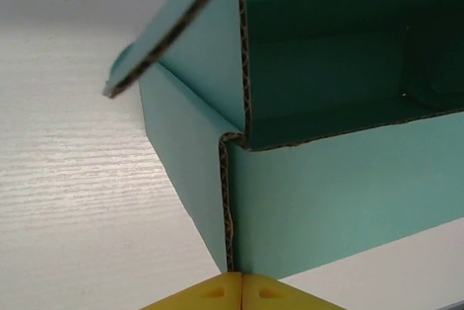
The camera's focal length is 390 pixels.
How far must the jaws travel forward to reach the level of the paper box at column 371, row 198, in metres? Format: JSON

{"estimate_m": 0.011}

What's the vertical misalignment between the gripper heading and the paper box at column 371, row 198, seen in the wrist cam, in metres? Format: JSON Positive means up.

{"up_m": 0.020}

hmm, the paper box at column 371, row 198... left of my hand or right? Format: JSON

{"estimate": "right"}

